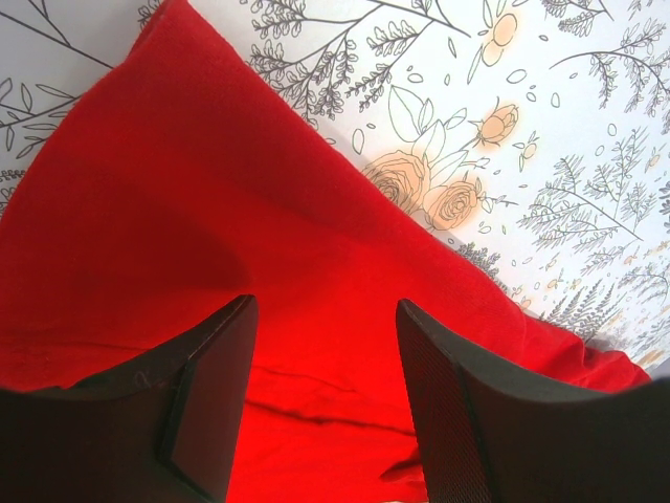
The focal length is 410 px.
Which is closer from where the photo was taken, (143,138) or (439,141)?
(143,138)

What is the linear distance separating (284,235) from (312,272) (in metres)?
0.03

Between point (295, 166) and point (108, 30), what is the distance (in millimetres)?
58

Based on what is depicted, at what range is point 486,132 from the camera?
0.17 metres

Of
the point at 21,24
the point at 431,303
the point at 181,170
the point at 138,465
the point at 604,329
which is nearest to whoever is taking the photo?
the point at 138,465

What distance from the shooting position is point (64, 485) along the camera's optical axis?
0.05m

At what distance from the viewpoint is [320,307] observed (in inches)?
7.10

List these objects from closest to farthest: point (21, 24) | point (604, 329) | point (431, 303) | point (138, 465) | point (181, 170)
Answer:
point (138, 465), point (21, 24), point (181, 170), point (431, 303), point (604, 329)

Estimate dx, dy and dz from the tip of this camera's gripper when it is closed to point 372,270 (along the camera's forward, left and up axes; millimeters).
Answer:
(30, -21, 11)

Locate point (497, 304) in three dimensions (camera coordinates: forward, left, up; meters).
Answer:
(0.233, -0.097, -0.028)

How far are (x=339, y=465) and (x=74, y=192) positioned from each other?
0.27 m

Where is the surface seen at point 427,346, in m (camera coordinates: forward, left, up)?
(0.098, -0.024, -0.022)

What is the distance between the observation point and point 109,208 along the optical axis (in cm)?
11.4

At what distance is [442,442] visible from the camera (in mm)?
86

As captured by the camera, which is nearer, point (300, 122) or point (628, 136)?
point (300, 122)

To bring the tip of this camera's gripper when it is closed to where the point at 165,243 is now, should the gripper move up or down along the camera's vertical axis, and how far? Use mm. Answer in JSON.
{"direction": "up", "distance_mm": 22}

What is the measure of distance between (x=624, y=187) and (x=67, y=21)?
288mm

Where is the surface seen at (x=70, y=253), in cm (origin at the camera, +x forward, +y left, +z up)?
(11.6, 7.3, 0.1)

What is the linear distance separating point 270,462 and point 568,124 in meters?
0.25

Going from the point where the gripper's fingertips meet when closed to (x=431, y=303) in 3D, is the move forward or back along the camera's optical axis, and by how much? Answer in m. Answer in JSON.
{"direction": "forward", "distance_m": 0.061}

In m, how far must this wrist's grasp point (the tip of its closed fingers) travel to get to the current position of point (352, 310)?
0.04

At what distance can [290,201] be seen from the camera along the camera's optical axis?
0.14m

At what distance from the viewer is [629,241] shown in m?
0.30

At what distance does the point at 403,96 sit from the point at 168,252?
96 mm

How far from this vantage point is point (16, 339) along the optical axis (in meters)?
0.12

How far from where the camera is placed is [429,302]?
209mm

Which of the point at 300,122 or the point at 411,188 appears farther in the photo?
the point at 411,188
